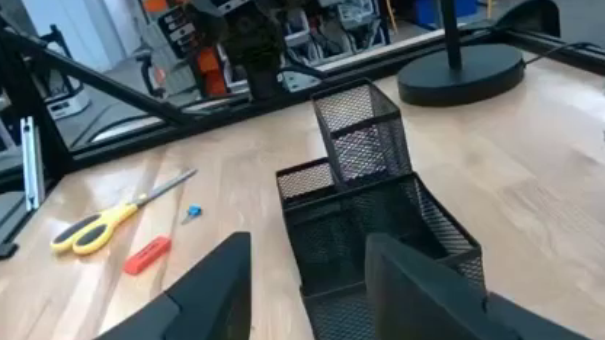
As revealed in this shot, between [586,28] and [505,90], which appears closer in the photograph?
[505,90]

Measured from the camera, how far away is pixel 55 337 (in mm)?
365

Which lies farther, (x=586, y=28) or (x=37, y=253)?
(x=586, y=28)

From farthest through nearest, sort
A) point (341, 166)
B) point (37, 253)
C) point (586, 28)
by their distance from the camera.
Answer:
point (586, 28) > point (37, 253) > point (341, 166)

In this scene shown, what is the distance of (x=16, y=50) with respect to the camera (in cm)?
64.9

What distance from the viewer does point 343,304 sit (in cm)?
26.7

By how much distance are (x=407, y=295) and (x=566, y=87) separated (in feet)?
1.761

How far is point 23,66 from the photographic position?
0.660 metres

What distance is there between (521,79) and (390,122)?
0.335 metres

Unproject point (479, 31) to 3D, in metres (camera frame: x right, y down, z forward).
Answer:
(0.267, -0.212, 0.739)

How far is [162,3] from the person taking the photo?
8.402 feet

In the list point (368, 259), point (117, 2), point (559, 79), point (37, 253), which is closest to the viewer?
point (368, 259)

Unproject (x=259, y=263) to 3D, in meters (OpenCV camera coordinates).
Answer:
(-0.037, 0.078, 0.389)

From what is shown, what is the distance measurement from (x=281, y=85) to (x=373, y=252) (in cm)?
65.6

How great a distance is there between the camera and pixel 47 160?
2.336 ft

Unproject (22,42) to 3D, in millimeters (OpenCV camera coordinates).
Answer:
(-409, -186, 647)

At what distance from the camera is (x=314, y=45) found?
7.464 ft

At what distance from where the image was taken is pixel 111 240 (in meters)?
0.491

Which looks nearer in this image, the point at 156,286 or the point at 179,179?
the point at 156,286

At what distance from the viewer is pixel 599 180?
0.376 m

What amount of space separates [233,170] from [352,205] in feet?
0.768

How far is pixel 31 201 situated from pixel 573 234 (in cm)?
65.1

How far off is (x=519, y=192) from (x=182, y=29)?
397 millimetres
